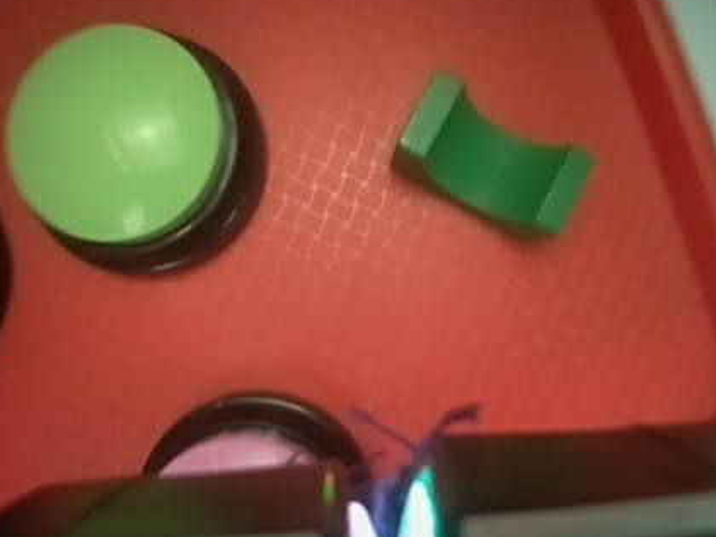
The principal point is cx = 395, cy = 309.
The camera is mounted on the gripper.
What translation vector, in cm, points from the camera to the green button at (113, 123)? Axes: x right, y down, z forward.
(-8.7, -5.7, 16.9)

